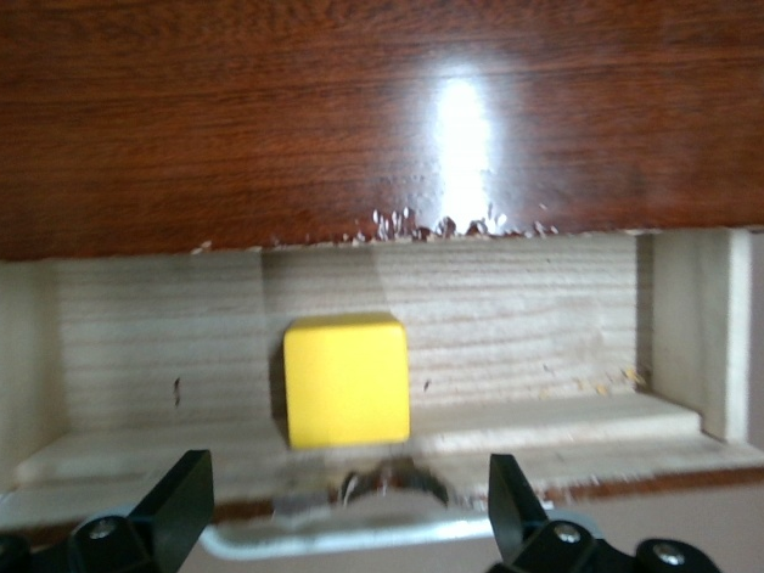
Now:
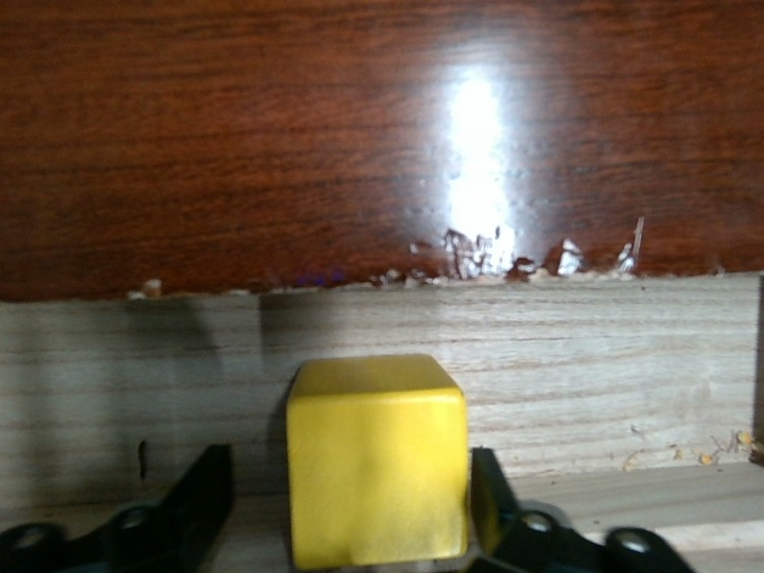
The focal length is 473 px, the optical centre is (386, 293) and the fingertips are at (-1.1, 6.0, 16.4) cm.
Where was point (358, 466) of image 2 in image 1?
[334, 376]
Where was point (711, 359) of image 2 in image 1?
[602, 313]
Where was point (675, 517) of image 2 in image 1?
[565, 422]
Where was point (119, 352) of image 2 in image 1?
[160, 312]
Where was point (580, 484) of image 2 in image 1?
[503, 407]
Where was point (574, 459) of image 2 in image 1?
[501, 390]
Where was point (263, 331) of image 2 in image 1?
[265, 295]
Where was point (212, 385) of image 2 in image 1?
[228, 336]
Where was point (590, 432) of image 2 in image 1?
[512, 370]
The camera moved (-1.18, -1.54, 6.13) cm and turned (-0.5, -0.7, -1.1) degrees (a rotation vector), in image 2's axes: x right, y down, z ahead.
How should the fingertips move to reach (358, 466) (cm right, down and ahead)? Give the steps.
Same point in image 1: (334, 376)
Lens distortion: small
Corrected for the turn = (334, 376) rotated by (0.5, 0.7, 1.1) degrees = (338, 371)
Parallax in y = 371 - 466 = -95 px
Pixels from centre = 371 - 293 = 78 px
Depth = (focal length * move down - pixels from centre * move ahead) / parallax = (473 * (-1.54) - 78 * 6.13) / (-95) = (-728.42 - 478.14) / (-95) = -1206.56 / (-95) = 12.7 cm
Right of the camera = (x - centre x) * depth / focal length = (358 - 386) * 12.7 / 473 = -0.8 cm
Down from the camera = (y - centre y) * depth / focal length = (466 - 293) * 12.7 / 473 = 4.6 cm
Offset = (right, down, depth) - fingertips = (-0.8, 4.6, 12.7) - (-1.1, 6.0, 16.4) = (0.3, -1.4, -3.7) cm
Between the fingers? maybe
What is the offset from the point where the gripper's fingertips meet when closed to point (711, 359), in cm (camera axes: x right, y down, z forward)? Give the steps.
Same point in image 1: (602, 313)
Lens distortion: small
Corrected for the turn = (602, 313) rotated by (0.5, 0.7, 1.1) degrees = (609, 313)
Parallax in x = 609 - 711 = -102 px
Pixels from centre = 609 - 386 = 223 px
Depth = (focal length * move right - pixels from centre * move ahead) / parallax = (473 * (-1.18) - 223 * 6.13) / (-102) = (-558.14 - 1366.99) / (-102) = -1925.13 / (-102) = 18.9 cm
Right of the camera ≈ 13.2 cm
Down from the camera ≈ 2.7 cm
Offset = (right, down, depth) - fingertips = (13.2, 2.7, 18.9) - (-1.1, 6.0, 16.4) = (14.3, -3.3, 2.5) cm
Between the fingers? no
